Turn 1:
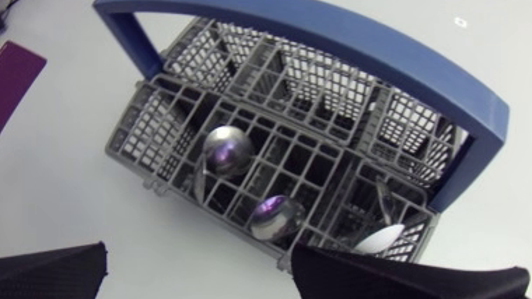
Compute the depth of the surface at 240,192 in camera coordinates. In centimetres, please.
18.5 cm
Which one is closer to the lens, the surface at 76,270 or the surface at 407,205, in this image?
The surface at 76,270
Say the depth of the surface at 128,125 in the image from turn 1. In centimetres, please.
21.9 cm
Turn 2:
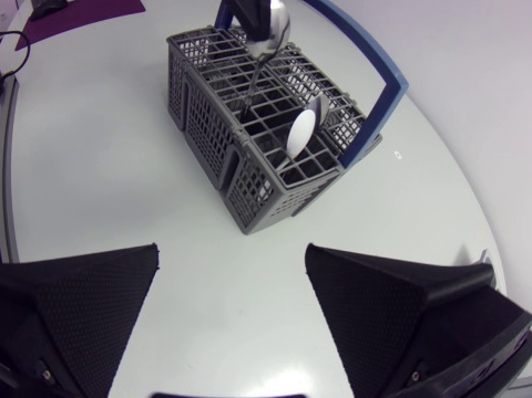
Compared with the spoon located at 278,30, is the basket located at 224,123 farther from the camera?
Yes
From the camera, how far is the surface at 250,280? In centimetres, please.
26.1 cm
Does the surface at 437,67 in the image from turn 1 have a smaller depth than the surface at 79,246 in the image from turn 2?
Yes
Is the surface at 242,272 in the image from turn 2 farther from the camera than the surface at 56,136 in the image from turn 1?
No
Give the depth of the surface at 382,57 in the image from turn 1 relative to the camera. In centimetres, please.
9.5 cm
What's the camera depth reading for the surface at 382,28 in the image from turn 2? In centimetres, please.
55.9 cm
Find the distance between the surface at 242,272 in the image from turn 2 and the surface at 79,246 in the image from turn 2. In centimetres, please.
18.2 cm
